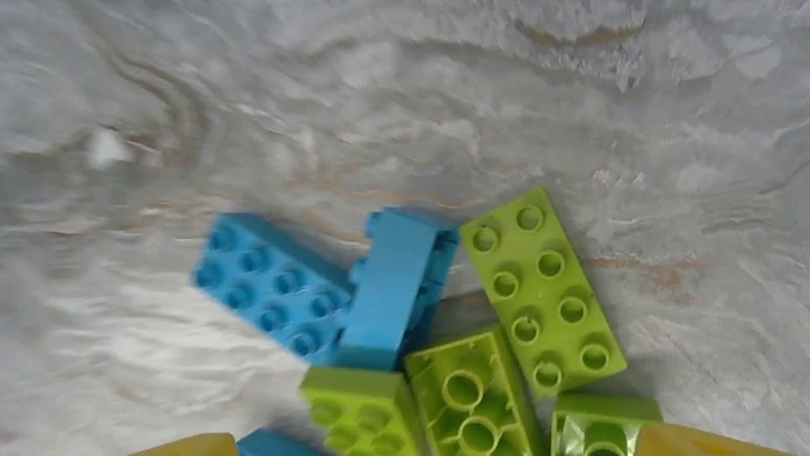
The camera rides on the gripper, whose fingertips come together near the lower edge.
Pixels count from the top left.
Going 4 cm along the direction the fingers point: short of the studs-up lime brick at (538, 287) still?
Yes.

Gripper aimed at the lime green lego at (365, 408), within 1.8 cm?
No.

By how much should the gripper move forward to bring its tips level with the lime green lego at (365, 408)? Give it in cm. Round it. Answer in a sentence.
To be level with the lime green lego at (365, 408), the gripper must still advance 5 cm.

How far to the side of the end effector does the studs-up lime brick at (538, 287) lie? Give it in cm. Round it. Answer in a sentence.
The side-to-side move that centers the gripper on the studs-up lime brick at (538, 287) is 3 cm right.

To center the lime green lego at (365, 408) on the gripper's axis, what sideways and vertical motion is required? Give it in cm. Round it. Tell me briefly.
The gripper should go 2 cm left and 3 cm down.

